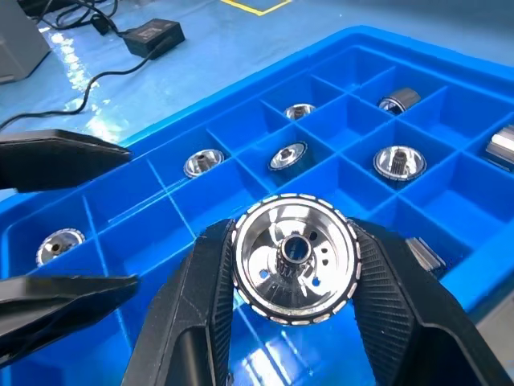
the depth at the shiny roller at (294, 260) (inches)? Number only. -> 3.5
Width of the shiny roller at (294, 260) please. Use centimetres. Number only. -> 3.5
